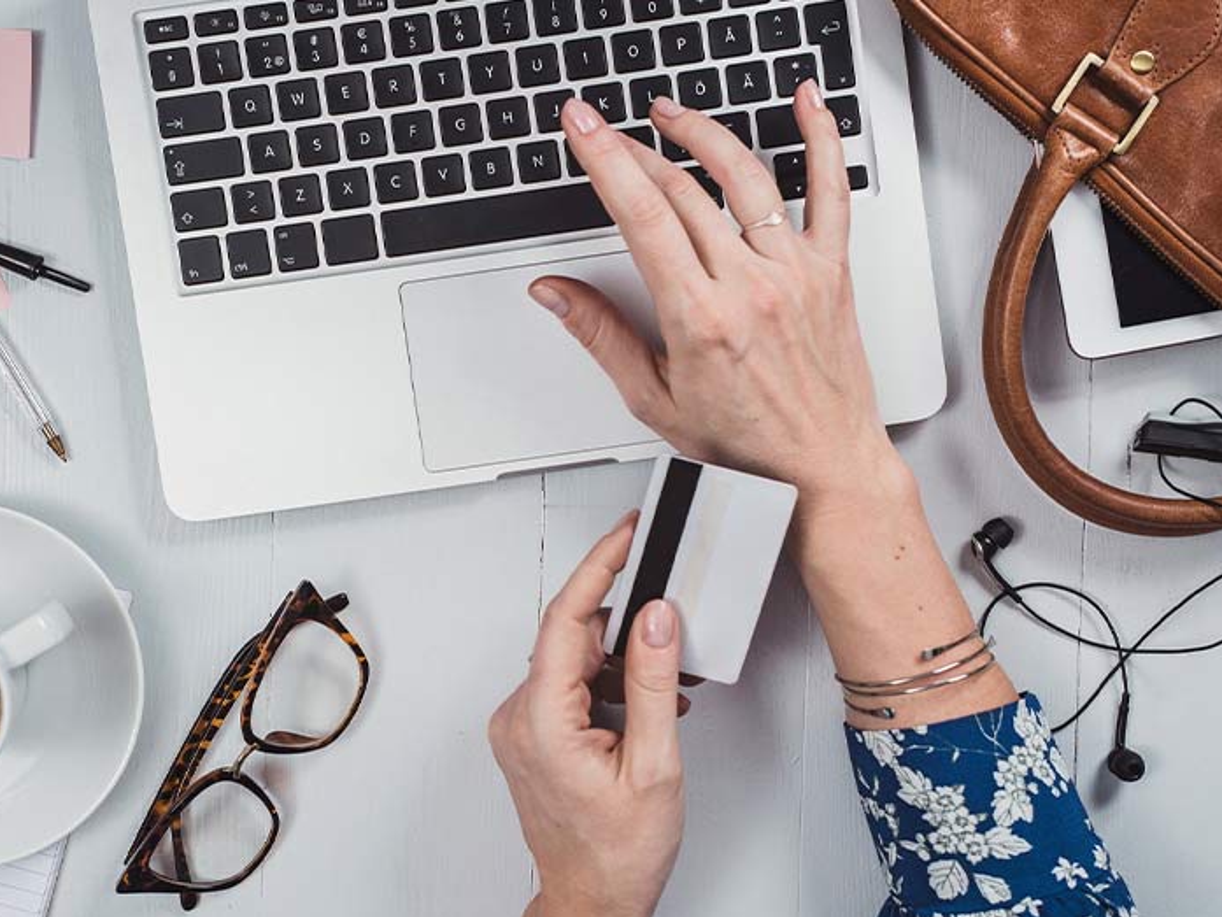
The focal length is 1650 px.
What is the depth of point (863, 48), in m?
0.640
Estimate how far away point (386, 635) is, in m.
0.684
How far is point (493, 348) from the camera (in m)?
0.645
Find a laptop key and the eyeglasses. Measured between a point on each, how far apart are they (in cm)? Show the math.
Laptop key: at (493, 218), depth ~ 63.4 cm
Eyeglasses: at (256, 739), depth ~ 66.3 cm
Difference across the image ~ 22.6 cm
Depth difference = 66.3 - 63.4 = 2.9 cm
Total distance = sqrt(difference across the image**2 + depth difference**2) = sqrt(22.6**2 + 2.9**2) = 22.8 cm
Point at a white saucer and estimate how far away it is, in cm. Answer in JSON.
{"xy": [51, 703], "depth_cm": 65.6}
